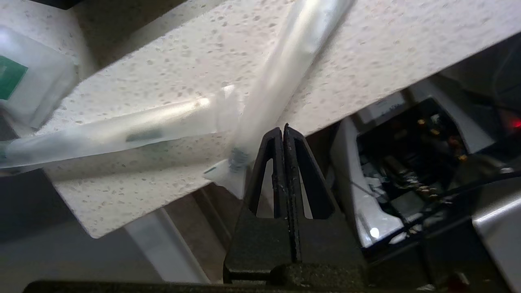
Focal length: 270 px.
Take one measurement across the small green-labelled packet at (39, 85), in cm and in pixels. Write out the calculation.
Physical size ≈ 6.9 cm
Edge pixels: (39, 42), (39, 127)
Apparent size = 127 − 42 = 85 px
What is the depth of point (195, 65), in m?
0.206
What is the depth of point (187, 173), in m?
0.227
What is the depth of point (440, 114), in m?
0.788
